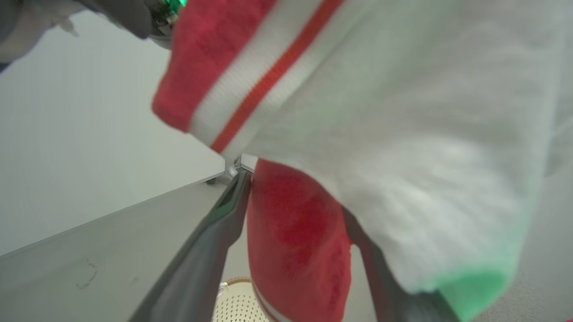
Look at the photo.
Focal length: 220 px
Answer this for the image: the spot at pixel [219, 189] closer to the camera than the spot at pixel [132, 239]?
no
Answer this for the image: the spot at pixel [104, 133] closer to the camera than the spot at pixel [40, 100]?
no
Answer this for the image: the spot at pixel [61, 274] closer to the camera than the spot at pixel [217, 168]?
yes
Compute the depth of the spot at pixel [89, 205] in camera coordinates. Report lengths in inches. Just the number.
26.3
